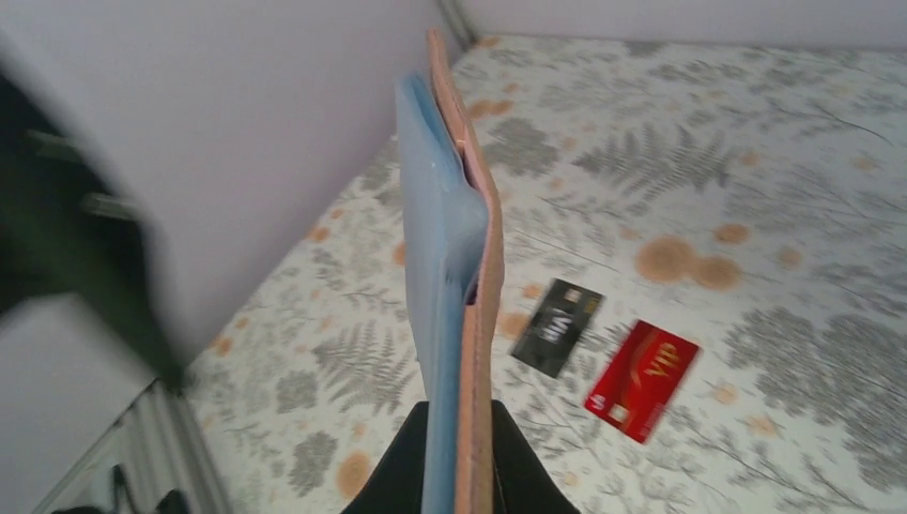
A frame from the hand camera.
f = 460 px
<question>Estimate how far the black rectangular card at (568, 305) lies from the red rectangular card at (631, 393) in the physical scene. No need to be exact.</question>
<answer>Just about 0.10 m.</answer>
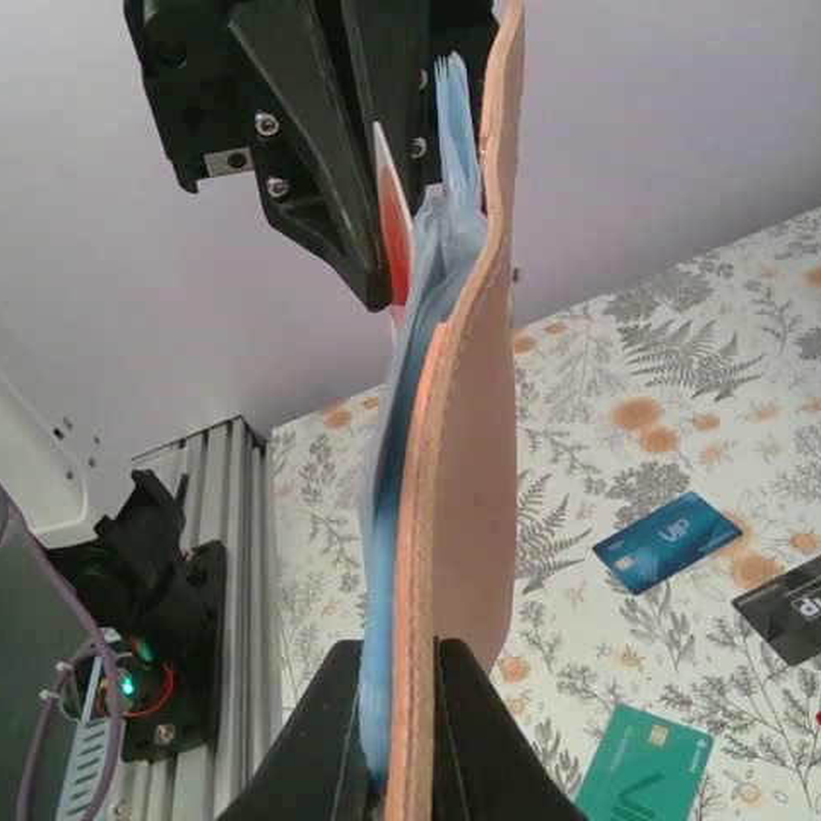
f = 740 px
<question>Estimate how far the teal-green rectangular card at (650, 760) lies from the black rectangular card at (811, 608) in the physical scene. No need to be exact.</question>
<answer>Just about 0.13 m.</answer>
